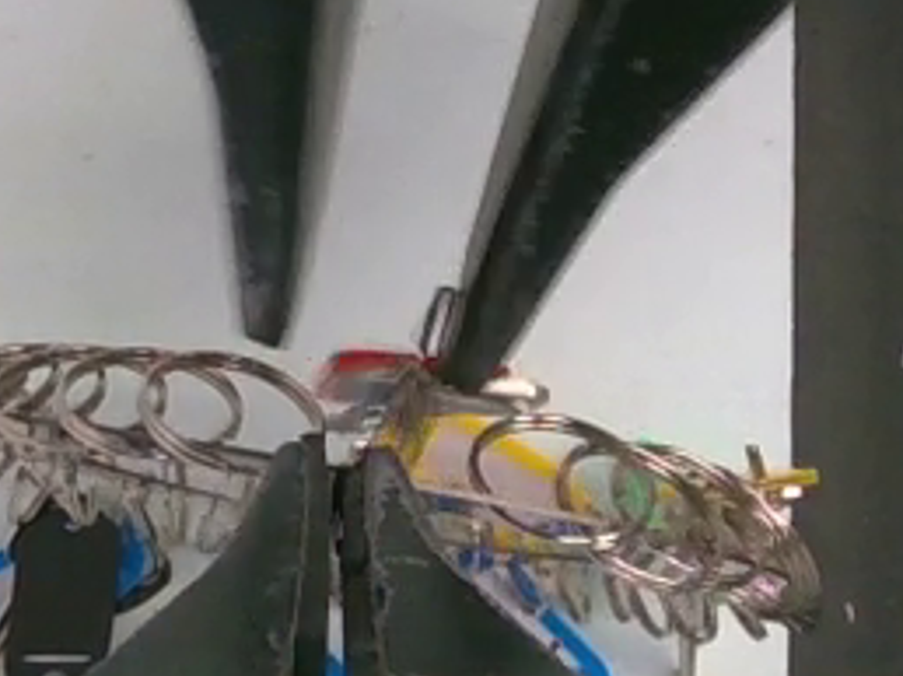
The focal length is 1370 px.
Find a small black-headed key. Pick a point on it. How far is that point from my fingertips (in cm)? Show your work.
Where the fingertips would meet: pixel (334, 475), depth ≈ 14.9 cm
Small black-headed key: pixel (64, 562), depth ≈ 30.4 cm
Ahead = object depth - fingertip depth = 30.4 - 14.9 = 15.5 cm
Right of the fingertips ≈ -6.2 cm
Down from the fingertips ≈ 3.8 cm
Total distance = sqrt(ahead^2 + right^2 + down^2) = sqrt(15.5^2 + (-6.2)^2 + 3.8^2) = 17.1 cm
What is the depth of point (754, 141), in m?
0.319
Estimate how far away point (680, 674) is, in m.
0.296
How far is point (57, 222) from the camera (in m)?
0.318
